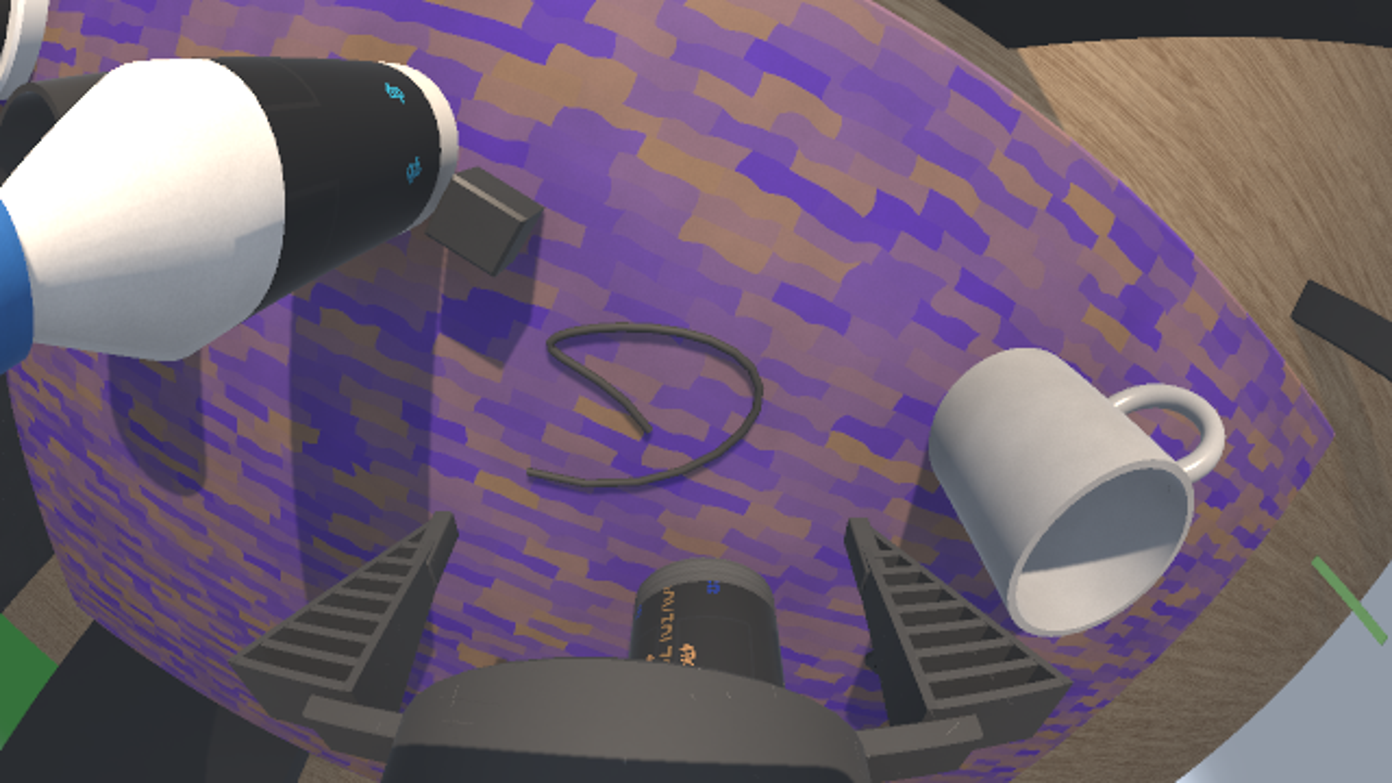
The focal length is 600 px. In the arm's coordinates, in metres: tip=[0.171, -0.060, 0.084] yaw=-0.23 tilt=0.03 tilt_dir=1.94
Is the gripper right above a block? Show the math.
Block: at (483, 220)
Going straight down, the gripper lands at: (662, 403)
Gap right in the picture ≈ -0.052 m
Gap up in the picture ≈ 0.074 m
Picture right, in the arm's axes = (cos(yaw), sin(yaw)) = (cos(-0.23), sin(-0.23)) = (0.974, -0.228)
Picture up, in the arm's axes = (-sin(yaw), cos(yaw)) = (0.228, 0.974)
Move = gap right × picture right + gap up × picture up = -0.052 × (0.974, -0.228) + 0.074 × (0.228, 0.974) = (-0.034, 0.084) m
New position = tip + move = (0.171, -0.060) + (-0.034, 0.084) = (0.137, 0.024) m
Length of the move = √((-0.034)² + 0.084²) = 0.091 m
Lined up (within 0.02 m)? 0.091 ≥ 0.02, so no
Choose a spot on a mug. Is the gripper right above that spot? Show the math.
Mug: at (1047, 457)
Going straight down, the gripper lands at: (662, 403)
Gap right in the picture ≈ 0.118 m
Gap up in the picture ≈ 0.016 m (as if seen from straight overhead; perspective puts the point's pixel below the landing spot)
Picture right, in the arm's axes = (cos(yaw), sin(yaw)) = (cos(-0.23), sin(-0.23)) = (0.974, -0.228)
Picture up, in the arm's axes = (-sin(yaw), cos(yaw)) = (0.228, 0.974)
Move = gap right × picture right + gap up × picture up = 0.118 × (0.974, -0.228) + 0.016 × (0.228, 0.974) = (0.119, -0.011) m
New position = tip + move = (0.171, -0.060) + (0.119, -0.011) = (0.290, -0.071) m
Length of the move = √(0.119² + (-0.011)²) = 0.120 m
Lined up (within 0.02 m)? 0.120 ≥ 0.02, so no
